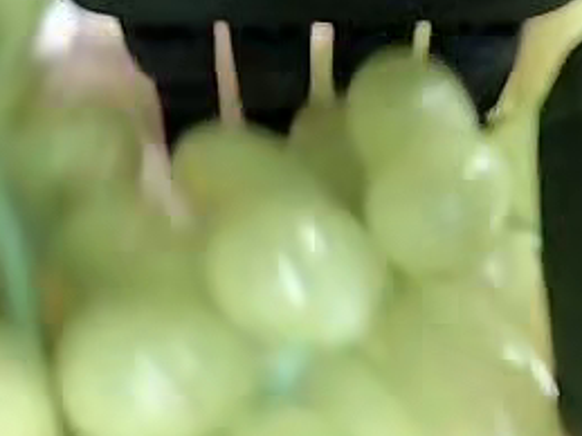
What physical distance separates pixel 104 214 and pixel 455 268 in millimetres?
50

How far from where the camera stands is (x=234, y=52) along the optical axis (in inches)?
3.98

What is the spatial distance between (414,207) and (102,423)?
0.161 ft

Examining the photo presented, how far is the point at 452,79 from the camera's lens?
0.318 feet

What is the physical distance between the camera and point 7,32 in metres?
0.10

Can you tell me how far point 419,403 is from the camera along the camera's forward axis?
0.10m

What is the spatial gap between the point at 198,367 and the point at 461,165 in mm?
45

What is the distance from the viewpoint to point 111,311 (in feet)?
0.29

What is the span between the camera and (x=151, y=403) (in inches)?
3.23

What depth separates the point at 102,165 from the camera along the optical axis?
0.10 m

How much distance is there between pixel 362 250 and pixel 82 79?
10.3 centimetres

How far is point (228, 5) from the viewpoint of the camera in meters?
0.08

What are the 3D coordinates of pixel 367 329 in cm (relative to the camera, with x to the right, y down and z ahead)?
(1.1, 1.5, 9.4)

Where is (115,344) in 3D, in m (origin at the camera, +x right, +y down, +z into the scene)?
(-0.021, 0.016, 0.084)

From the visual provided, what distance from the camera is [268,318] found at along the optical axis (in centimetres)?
8.8

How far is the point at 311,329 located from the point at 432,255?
2.1 cm

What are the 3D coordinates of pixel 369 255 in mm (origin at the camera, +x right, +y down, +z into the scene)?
(11, 5, 93)

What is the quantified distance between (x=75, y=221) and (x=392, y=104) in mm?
47
